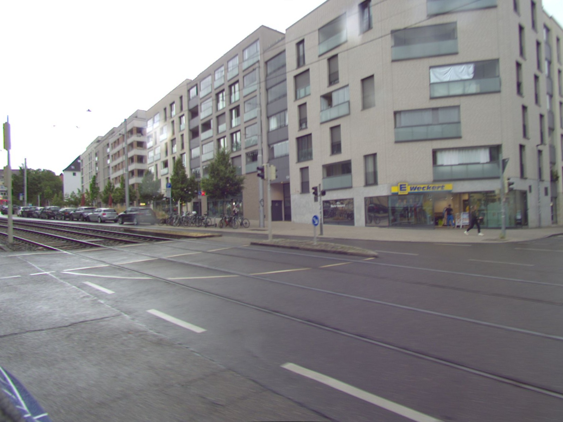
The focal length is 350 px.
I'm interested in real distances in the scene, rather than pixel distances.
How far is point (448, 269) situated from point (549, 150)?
26649mm

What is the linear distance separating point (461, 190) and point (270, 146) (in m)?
19.3

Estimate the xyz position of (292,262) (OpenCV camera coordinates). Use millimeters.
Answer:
(347, 1489, 10492)

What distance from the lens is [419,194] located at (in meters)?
24.4

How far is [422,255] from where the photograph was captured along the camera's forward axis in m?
11.8

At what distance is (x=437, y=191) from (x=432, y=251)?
12.2 metres

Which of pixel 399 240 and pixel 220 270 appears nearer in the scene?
pixel 220 270

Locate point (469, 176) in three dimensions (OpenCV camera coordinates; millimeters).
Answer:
(12938, -2331, 23829)

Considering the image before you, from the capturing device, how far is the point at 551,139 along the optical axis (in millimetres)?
29884

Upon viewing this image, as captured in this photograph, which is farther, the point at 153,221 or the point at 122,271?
the point at 153,221

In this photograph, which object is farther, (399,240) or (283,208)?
(283,208)

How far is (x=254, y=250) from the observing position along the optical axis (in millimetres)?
13431

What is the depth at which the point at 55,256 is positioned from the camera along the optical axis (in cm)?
1335

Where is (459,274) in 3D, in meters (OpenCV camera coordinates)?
(4.12, 1.43, 8.00)

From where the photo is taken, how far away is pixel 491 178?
77.0 ft

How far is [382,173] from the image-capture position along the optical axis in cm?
2546

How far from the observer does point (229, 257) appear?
12056mm

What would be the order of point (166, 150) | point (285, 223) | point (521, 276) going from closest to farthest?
point (521, 276), point (285, 223), point (166, 150)

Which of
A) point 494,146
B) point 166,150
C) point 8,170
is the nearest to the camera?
point 8,170

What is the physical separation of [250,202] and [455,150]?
72.6ft

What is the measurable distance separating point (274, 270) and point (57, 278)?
5303 millimetres

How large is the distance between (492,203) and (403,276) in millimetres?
74327

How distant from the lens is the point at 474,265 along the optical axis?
31.3 ft
